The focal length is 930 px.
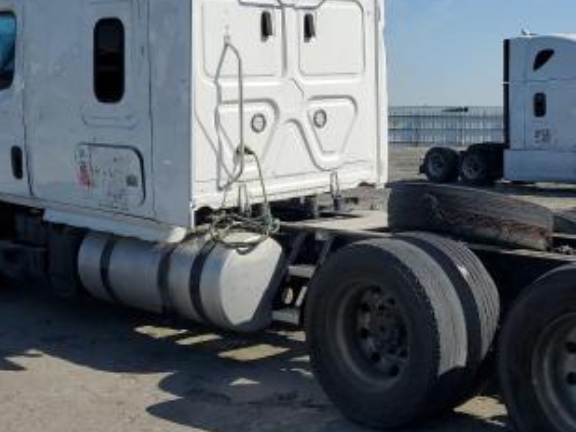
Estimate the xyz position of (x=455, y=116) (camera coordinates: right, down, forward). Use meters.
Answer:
(6.32, -3.76, 34.36)

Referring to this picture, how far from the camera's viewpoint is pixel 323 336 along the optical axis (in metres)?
5.59

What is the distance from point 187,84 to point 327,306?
187cm

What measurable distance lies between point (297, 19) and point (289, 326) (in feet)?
7.65

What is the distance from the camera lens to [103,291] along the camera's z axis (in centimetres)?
758

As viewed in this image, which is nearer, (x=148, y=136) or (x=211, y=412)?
(x=211, y=412)

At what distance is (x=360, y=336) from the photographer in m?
5.55

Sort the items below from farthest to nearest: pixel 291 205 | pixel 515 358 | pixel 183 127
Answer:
pixel 291 205, pixel 183 127, pixel 515 358

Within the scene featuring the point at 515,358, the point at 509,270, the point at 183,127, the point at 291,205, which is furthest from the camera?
the point at 291,205

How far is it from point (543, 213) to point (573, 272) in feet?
4.22

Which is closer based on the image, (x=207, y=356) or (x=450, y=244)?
(x=450, y=244)

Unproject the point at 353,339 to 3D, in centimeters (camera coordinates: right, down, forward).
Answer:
(39, 73, 555)

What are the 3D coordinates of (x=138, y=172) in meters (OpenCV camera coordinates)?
(-1.07, -0.32, 6.86)

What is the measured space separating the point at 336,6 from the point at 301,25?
429mm

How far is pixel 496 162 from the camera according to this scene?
794 inches

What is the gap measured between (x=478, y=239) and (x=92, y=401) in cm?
260

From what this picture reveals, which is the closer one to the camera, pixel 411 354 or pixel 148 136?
pixel 411 354

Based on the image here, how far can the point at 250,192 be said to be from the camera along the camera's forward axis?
686cm

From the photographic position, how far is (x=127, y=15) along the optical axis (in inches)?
267

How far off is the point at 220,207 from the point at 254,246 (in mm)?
385

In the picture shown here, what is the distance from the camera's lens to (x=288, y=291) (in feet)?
22.7

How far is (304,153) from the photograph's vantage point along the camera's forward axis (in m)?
7.26

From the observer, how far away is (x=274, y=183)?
7046mm
